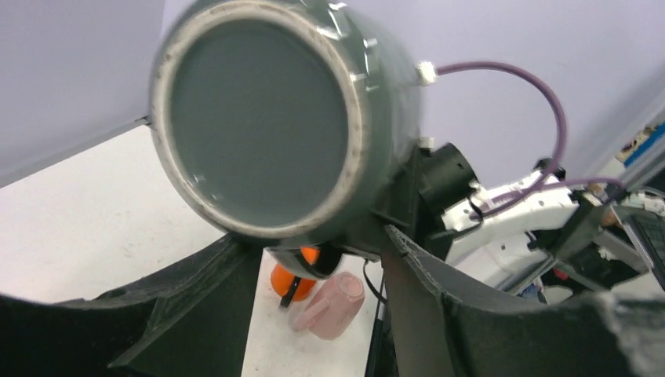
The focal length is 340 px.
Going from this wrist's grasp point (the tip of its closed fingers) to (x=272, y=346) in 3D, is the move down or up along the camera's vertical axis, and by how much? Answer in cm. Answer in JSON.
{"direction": "down", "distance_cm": 23.9}

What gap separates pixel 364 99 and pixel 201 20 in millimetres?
52

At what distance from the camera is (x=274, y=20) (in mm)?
91

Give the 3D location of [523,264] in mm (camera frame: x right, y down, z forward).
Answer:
(276, 102, 482)

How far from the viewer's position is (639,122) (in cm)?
70.3

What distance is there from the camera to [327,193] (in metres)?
0.102

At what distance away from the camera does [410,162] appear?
0.778ft

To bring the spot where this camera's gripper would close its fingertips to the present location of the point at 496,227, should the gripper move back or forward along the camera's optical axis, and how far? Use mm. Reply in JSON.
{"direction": "forward", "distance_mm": 237}

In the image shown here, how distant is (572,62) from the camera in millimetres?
666

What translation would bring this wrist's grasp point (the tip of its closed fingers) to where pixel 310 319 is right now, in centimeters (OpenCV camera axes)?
(-3.0, 19.9, 43.0)

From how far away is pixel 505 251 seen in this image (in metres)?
0.492

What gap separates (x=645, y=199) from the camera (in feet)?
2.006

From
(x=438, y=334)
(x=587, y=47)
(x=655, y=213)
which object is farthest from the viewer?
(x=587, y=47)

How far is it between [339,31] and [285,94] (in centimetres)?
2.3

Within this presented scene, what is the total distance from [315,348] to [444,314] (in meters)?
0.585

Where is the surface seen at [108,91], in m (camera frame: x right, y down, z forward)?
(-0.483, -0.220, 0.730)

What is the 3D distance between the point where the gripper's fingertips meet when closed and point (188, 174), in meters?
0.061

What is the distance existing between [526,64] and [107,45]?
84.2 centimetres

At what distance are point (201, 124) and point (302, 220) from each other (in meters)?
0.044

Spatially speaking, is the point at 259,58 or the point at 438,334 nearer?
the point at 438,334

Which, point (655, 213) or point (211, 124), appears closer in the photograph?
point (211, 124)

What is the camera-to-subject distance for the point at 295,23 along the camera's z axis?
0.294 feet

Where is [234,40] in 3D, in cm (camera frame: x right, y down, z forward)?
(-2.7, -4.4, 9.7)

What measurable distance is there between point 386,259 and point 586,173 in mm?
853

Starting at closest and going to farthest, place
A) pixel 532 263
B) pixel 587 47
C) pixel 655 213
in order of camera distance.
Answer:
pixel 532 263 < pixel 655 213 < pixel 587 47

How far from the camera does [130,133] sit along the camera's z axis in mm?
808

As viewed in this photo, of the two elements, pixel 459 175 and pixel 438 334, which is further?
pixel 459 175
